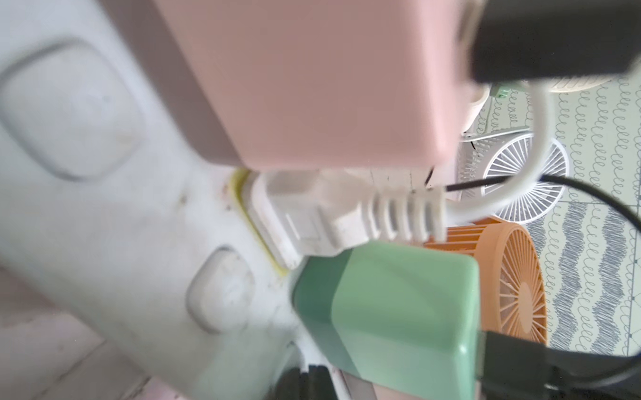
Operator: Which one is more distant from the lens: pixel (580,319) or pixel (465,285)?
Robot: pixel (580,319)
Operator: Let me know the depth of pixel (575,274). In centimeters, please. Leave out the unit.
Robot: 61.5
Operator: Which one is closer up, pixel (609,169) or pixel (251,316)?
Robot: pixel (251,316)
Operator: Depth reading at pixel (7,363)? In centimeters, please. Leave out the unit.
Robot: 6.1
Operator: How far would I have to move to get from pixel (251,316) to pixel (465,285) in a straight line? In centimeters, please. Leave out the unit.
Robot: 5.3
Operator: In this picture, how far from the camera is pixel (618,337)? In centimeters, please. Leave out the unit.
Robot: 57.7
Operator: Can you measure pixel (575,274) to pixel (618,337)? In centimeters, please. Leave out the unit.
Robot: 11.3
